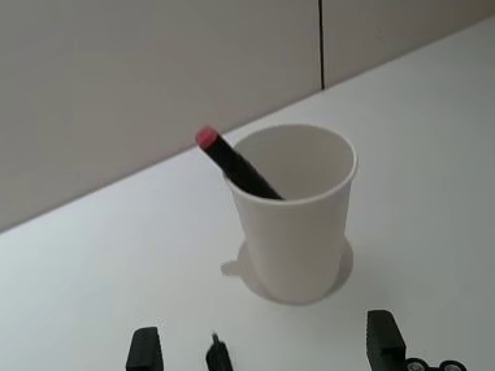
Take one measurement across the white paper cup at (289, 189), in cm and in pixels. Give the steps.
Actual span: about 13.1 cm
Opposite edges: (273, 296), (300, 125)
Apparent span = sqrt((300 - 273)^2 + (296 - 125)^2) = 173 px
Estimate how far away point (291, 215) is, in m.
0.314
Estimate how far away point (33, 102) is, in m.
0.433
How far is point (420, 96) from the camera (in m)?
0.602
